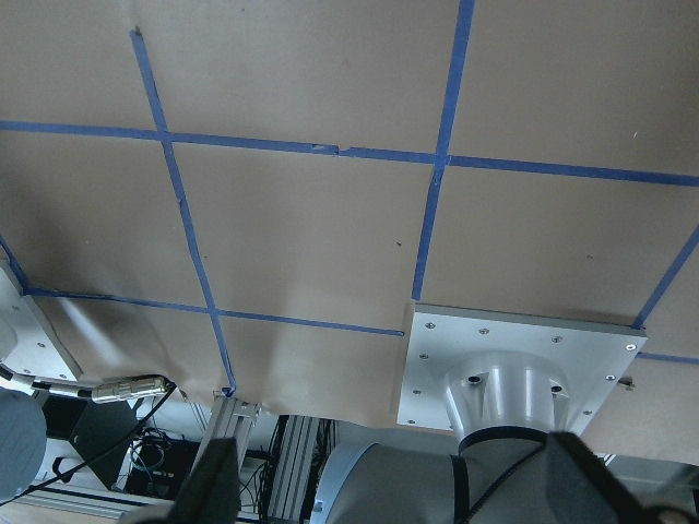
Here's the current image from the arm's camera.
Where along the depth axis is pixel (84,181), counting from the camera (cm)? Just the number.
50.4
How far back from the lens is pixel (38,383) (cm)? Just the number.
75.8
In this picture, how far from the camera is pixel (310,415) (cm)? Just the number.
78.5
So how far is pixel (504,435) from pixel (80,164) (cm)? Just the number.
51.0
